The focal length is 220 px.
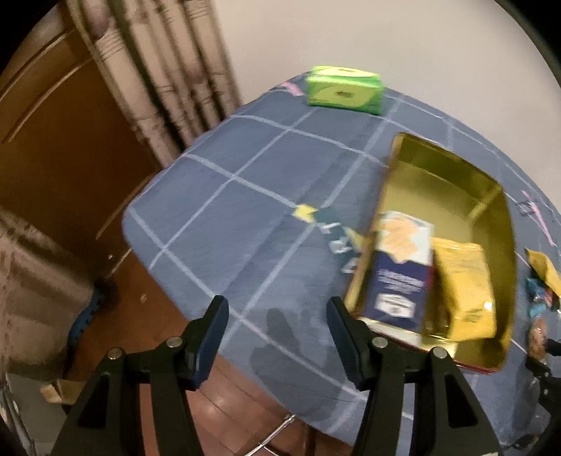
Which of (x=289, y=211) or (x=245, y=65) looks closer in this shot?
(x=289, y=211)

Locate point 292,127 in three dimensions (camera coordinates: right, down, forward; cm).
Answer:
(2.5, -18.4, 31.0)

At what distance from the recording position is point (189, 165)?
11.66 inches

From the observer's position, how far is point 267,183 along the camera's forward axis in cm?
25.6

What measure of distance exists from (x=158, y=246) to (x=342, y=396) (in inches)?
9.90

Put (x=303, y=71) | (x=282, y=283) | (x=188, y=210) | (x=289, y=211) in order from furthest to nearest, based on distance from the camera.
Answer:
1. (x=303, y=71)
2. (x=188, y=210)
3. (x=289, y=211)
4. (x=282, y=283)

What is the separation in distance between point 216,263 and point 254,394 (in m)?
0.590

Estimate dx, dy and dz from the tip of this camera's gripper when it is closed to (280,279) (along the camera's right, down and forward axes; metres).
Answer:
(0.003, -0.001, 0.065)

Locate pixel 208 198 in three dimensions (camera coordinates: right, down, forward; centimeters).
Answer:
(-8.6, -5.4, 25.7)

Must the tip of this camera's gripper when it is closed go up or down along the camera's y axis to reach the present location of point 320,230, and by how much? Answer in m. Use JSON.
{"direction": "up", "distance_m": 0.046}

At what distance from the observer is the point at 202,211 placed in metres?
0.248

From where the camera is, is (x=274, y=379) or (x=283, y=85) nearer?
(x=274, y=379)

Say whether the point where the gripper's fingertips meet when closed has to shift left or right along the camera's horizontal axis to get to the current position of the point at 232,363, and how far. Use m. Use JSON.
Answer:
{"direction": "left", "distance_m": 0.039}

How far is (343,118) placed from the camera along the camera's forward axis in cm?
31.0

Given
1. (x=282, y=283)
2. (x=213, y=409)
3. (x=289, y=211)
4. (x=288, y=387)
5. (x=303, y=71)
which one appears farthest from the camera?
(x=213, y=409)

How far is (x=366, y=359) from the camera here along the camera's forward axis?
0.218 ft

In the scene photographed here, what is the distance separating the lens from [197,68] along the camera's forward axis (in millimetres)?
523

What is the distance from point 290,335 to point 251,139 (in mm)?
277

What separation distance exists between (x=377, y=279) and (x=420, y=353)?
3.70 inches

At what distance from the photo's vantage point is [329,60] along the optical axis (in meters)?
0.403

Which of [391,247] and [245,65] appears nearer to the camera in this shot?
[391,247]

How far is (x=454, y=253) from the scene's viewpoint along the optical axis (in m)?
0.151

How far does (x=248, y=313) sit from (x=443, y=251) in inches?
7.48

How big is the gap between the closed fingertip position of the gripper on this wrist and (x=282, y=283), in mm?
63

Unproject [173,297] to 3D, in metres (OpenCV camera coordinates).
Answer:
(-0.108, 0.059, 0.201)

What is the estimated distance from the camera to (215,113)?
0.701 metres

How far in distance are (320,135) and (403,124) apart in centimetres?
16.5
